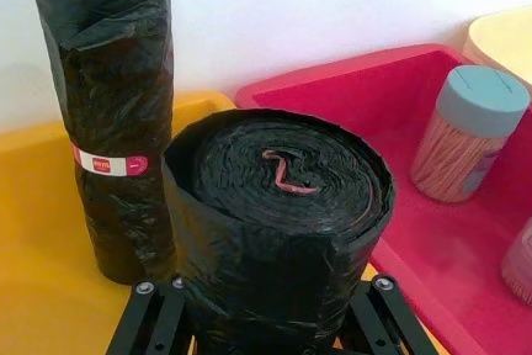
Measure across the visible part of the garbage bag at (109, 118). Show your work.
True span: about 4.6 cm
Edge pixels: (65, 129), (171, 105)
Apparent span = sqrt((171 - 65)^2 + (129 - 105)^2) = 109 px
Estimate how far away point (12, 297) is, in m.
0.263
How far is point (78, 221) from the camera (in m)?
0.298
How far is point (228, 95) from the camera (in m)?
0.321
